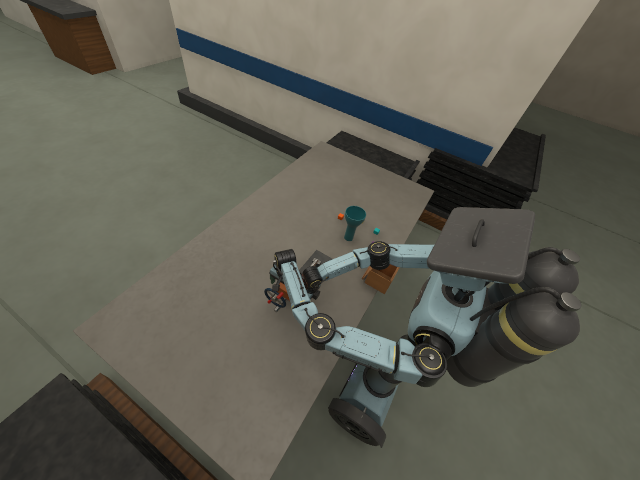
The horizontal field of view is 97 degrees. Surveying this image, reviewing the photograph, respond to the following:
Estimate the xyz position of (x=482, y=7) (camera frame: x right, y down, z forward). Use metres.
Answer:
(1.120, -1.603, 1.948)

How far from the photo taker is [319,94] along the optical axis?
2.984m

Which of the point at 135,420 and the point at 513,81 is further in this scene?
the point at 513,81

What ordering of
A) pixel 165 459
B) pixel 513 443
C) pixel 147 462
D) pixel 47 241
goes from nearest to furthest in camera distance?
pixel 147 462
pixel 165 459
pixel 513 443
pixel 47 241

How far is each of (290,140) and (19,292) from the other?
288.1 cm

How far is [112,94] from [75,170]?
1.818m

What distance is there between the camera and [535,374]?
2165 mm

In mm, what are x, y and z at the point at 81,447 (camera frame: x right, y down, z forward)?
(-1001, 871, 1186)

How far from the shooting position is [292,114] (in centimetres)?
335.3

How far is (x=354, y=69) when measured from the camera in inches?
104.58

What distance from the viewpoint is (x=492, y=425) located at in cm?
190.6

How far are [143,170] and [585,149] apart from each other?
21.803ft

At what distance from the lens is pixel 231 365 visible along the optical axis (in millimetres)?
1174

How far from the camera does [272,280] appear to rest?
3.944ft

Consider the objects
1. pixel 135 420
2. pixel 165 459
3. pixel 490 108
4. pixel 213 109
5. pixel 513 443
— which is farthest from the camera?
pixel 213 109

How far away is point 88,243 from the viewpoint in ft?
8.076

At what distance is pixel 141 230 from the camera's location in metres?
2.616

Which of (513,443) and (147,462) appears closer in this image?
(147,462)

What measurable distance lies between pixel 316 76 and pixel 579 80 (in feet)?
18.393

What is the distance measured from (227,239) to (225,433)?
0.923m

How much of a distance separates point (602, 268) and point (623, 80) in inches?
174.32

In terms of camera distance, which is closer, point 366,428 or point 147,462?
point 147,462

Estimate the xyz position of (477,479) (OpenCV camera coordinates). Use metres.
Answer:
(0.952, 1.448, 1.709)
